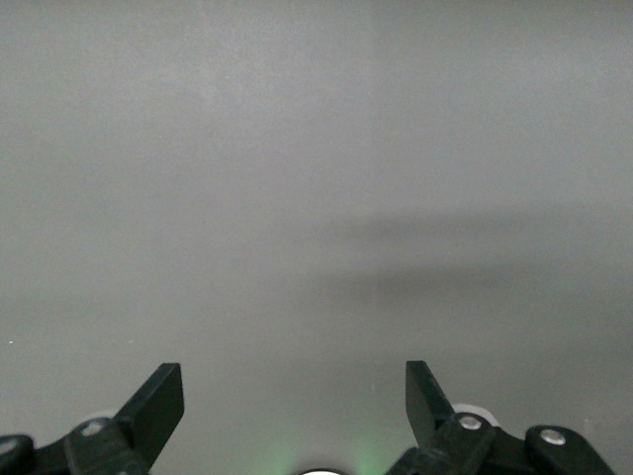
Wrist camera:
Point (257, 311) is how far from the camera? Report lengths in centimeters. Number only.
58.7

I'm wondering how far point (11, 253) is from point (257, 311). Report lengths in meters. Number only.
0.374

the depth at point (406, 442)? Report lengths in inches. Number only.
25.6

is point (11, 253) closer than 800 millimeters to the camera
Yes.

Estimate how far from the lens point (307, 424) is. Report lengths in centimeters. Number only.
64.3

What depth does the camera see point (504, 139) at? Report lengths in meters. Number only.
0.514

